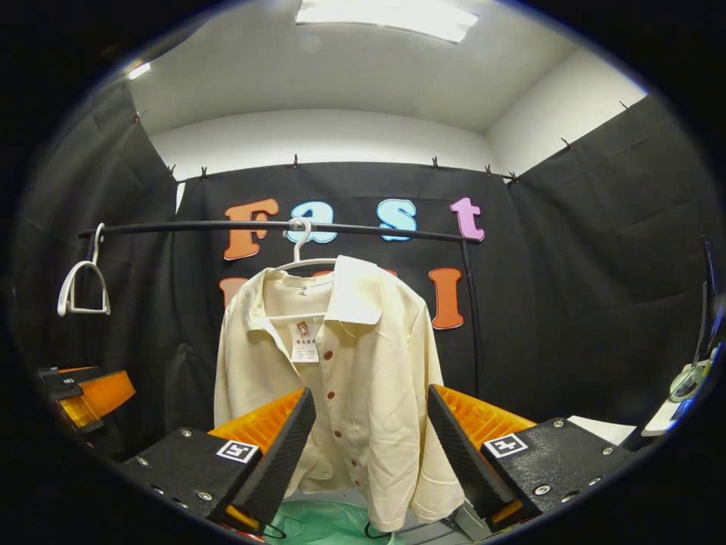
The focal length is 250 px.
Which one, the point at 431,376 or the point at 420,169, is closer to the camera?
the point at 431,376

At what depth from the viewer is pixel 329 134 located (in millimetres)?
1807

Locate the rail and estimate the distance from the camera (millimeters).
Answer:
(273,225), 452 millimeters

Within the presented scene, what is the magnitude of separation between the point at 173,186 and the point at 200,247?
41.6 cm

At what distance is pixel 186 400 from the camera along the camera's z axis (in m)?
0.73

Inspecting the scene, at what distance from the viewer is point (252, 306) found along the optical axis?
0.42m

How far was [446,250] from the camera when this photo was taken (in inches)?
47.40

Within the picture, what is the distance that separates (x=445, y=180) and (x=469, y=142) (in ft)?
4.45

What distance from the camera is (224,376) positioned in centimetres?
41.5

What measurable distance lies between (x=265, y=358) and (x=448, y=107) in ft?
8.97

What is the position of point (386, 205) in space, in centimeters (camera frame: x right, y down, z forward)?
(11.8, -39.3, 120.3)

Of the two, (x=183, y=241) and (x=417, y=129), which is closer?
(x=183, y=241)

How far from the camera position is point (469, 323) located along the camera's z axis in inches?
43.76

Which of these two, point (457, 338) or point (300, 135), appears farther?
point (300, 135)

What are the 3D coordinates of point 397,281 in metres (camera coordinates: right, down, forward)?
(0.053, 0.015, 0.370)

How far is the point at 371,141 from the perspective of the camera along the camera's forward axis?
73.26 inches

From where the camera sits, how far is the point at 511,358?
1.11m

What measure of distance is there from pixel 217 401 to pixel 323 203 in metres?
1.08
